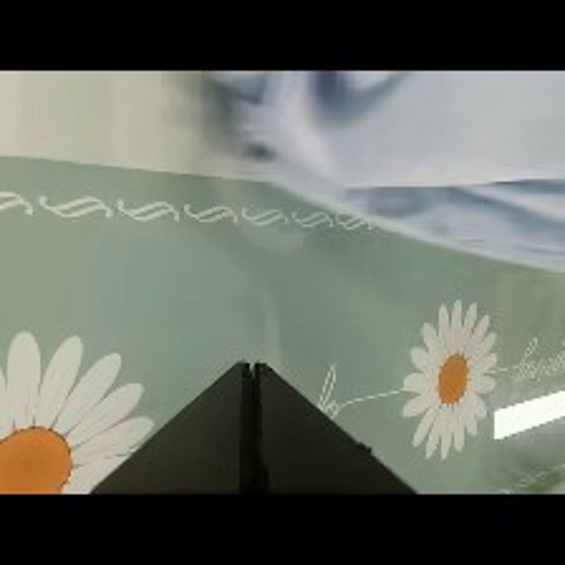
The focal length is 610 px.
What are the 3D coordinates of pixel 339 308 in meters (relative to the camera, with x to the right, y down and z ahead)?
(0.046, 0.010, 0.368)

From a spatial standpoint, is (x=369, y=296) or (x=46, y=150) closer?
(x=46, y=150)

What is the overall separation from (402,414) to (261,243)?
17.5 cm

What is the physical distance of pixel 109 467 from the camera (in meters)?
0.284

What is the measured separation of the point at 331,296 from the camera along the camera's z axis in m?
0.363

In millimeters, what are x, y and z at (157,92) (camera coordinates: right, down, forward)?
(-48, -92, 278)

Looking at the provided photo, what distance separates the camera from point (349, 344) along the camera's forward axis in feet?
1.239

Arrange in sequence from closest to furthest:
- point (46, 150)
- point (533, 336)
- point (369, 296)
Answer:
1. point (46, 150)
2. point (369, 296)
3. point (533, 336)

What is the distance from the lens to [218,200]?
0.305 m

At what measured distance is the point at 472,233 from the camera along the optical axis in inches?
17.58

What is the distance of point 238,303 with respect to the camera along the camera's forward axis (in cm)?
32.0

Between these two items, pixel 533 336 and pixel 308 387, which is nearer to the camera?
pixel 308 387

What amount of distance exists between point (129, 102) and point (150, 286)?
84mm

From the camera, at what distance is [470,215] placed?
0.442 m

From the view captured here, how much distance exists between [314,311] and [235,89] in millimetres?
132

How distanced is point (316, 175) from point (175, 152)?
0.092 metres

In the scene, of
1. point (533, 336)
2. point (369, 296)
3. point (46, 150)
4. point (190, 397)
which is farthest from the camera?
point (533, 336)

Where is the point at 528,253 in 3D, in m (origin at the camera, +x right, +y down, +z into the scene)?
(0.219, -0.032, 0.500)

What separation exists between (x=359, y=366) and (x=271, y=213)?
0.399 feet

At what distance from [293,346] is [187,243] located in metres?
0.093

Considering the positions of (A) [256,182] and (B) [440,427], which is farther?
(B) [440,427]

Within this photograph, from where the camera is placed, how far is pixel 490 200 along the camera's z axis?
45.6 cm

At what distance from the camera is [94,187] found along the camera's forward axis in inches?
10.40
